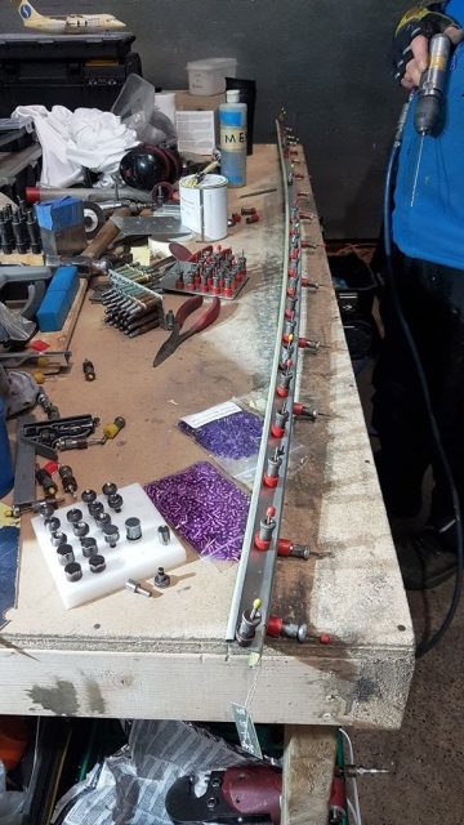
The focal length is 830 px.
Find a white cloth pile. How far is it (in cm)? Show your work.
Location: (77, 142)
Endpoints: (12, 116), (137, 145)
Size in the image = sqrt((137 - 12)^2 + (145 - 116)^2) = 128 px
Physical size ≈ 29.5 cm
Depth = focal length * physical size / size in the image = 830 * 29.5 / 128 = 191.3 cm
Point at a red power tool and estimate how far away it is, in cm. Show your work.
Location: (228, 797)
Endpoints: (165, 803), (281, 790)
Size in the image = sqrt((281 - 165)^2 + (803 - 790)^2) = 117 px
Physical size ≈ 13.0 cm
Depth = focal length * physical size / size in the image = 830 * 13.0 / 117 = 92.2 cm
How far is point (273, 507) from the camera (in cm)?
84.2
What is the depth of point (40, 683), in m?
0.772
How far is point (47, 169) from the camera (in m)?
1.888
